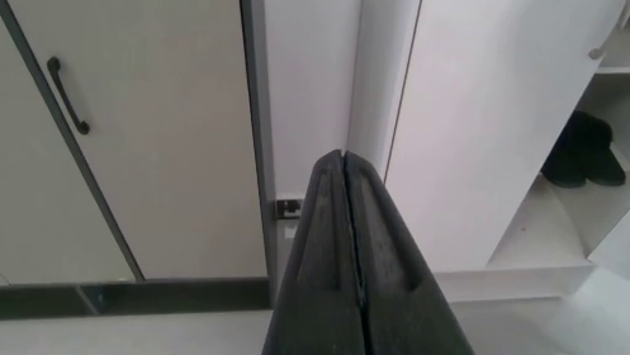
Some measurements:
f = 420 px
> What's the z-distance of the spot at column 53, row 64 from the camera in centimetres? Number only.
43.3
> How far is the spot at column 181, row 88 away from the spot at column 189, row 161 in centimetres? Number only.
11.5
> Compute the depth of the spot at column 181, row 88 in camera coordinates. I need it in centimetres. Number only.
46.9
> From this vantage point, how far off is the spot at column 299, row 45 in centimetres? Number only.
73.9
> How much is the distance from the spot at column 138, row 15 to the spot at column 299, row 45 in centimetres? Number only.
36.9
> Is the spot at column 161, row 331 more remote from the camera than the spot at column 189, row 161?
yes
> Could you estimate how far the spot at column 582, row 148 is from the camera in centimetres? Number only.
74.1
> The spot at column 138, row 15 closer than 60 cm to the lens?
yes
